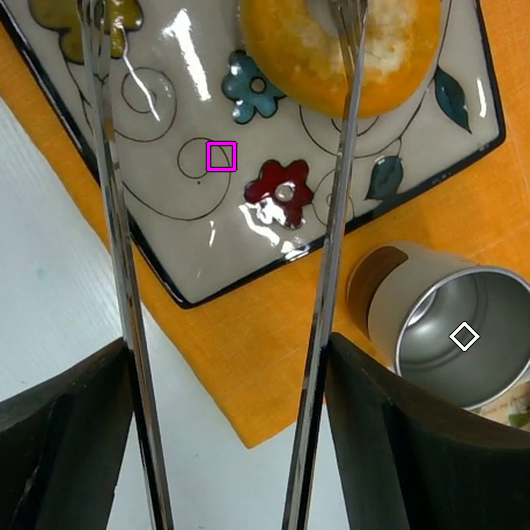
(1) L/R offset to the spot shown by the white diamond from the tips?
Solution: 5.2in right
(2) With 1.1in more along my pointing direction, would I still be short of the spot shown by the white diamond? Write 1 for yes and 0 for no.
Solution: 1
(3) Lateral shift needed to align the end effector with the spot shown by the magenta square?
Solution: 0.3in left
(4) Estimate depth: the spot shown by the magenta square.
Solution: 9.5in
